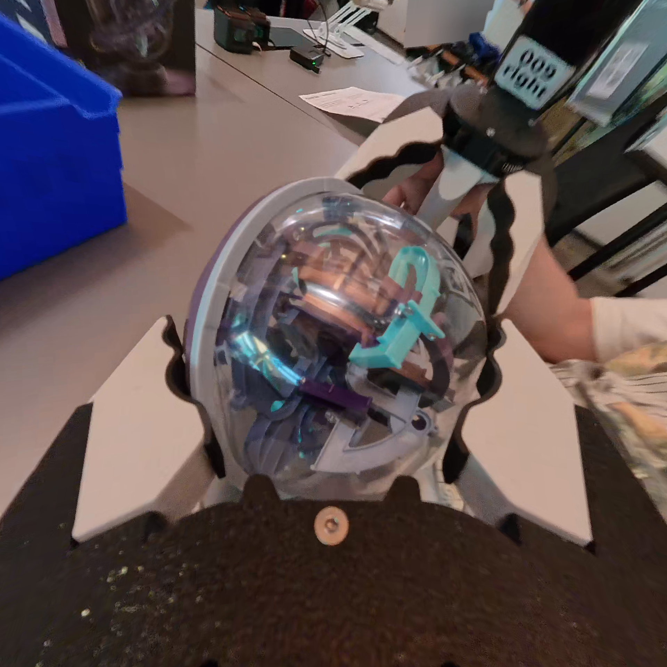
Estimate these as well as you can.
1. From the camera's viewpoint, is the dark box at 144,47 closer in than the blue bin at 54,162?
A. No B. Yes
A.
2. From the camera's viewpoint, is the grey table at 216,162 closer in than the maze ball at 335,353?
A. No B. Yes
A.
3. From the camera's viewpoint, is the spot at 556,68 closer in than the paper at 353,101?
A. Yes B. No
A.
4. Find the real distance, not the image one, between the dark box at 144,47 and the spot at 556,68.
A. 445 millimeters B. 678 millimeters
A.
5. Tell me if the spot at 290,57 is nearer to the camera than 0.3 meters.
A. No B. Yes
A.
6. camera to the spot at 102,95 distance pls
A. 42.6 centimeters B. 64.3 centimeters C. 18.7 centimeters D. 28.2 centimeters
C.
